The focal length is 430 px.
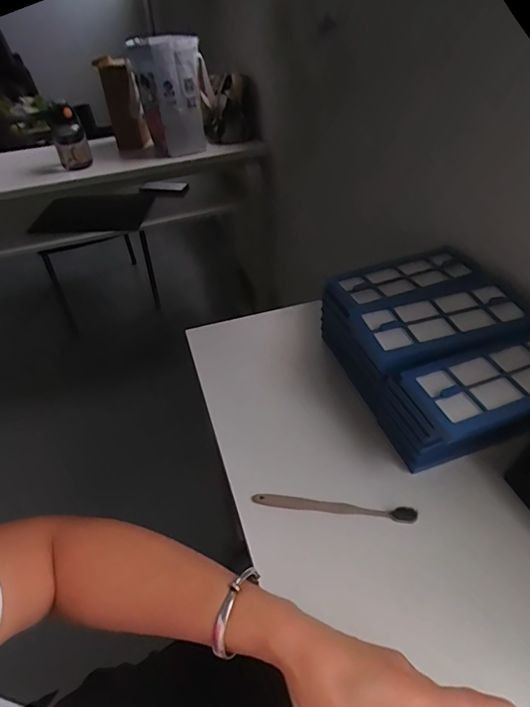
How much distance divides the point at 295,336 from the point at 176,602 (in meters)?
0.430

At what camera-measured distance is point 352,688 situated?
10.66 inches

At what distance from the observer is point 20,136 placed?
4.741 ft

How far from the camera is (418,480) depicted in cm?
49.6

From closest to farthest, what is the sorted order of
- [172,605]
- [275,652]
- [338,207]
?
[275,652] < [172,605] < [338,207]

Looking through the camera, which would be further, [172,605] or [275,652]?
[172,605]

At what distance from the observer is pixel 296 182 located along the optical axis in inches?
59.20

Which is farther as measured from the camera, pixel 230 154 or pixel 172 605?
pixel 230 154

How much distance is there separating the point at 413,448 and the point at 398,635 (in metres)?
0.186

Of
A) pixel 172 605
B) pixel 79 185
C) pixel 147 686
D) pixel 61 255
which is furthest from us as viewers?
pixel 61 255

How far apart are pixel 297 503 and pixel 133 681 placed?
366 mm

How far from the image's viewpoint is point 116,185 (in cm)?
119.1

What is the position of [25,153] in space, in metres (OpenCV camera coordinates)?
(-0.647, -0.539, 1.161)

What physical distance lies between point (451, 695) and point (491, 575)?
191 millimetres

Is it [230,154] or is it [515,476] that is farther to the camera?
[230,154]

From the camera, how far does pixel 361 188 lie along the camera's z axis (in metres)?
1.571

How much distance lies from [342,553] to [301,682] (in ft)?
0.644

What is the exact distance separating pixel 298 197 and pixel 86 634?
135.7 centimetres

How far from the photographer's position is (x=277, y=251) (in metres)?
1.713

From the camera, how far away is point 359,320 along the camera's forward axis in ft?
1.653

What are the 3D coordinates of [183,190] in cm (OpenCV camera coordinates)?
(-26.1, -52.1, 137.4)

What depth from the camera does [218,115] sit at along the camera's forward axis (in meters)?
1.253

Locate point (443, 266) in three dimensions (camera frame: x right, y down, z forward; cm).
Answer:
(25.2, -12.3, 60.6)
